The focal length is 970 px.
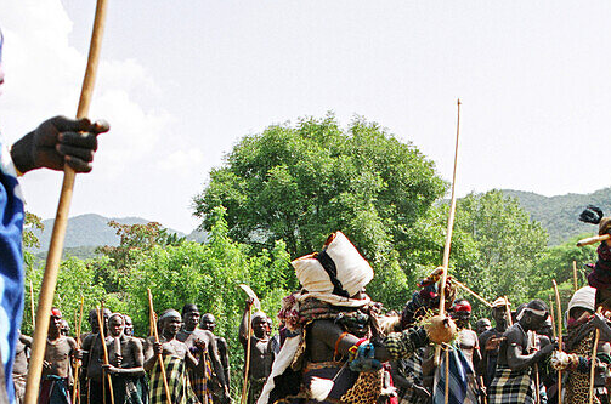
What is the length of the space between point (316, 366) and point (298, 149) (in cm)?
3607

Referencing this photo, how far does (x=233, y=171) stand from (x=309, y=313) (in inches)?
1463

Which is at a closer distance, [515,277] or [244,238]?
[244,238]

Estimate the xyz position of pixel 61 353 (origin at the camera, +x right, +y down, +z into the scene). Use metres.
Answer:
(-3.29, 2.05, 13.06)

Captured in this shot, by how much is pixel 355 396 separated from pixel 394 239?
3716 centimetres

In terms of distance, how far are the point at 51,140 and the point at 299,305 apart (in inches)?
199

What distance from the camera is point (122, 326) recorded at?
1376cm

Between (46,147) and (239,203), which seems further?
(239,203)

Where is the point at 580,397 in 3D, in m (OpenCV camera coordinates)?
(3.04, 2.17, 10.85)

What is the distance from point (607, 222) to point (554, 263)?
221 feet

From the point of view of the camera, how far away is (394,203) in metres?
44.6

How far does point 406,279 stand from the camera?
41.8 m

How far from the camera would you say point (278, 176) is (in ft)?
137

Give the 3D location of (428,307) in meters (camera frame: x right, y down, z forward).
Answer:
(0.87, 0.75, 6.94)

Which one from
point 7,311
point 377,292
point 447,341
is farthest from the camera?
point 377,292

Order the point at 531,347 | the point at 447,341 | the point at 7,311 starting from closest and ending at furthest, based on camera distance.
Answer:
the point at 7,311 → the point at 447,341 → the point at 531,347

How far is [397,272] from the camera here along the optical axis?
134ft

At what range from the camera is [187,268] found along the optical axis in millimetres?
31139

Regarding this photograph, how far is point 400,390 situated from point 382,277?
93.5 feet

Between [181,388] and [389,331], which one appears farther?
[181,388]

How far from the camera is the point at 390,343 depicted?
6.66 m

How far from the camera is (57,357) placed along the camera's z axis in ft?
42.5

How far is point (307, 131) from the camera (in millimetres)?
45844
